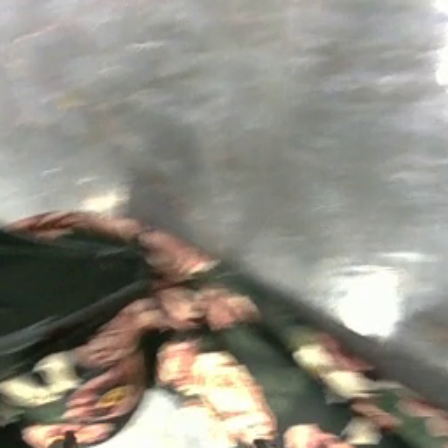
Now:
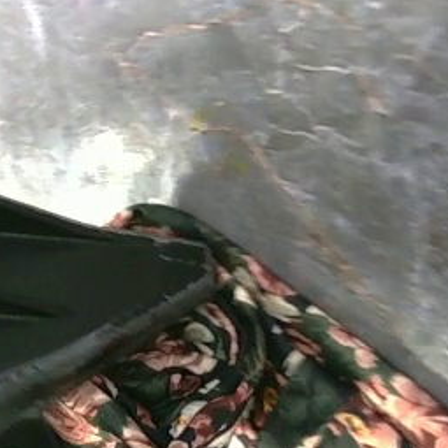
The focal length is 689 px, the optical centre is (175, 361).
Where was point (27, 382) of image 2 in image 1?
moved
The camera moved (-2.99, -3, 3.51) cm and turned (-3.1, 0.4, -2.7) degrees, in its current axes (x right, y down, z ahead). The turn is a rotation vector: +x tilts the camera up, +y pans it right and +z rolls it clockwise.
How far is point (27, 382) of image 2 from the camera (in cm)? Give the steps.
In image 1: it moved, so can't triangulate
Depth ~ 12.2 cm
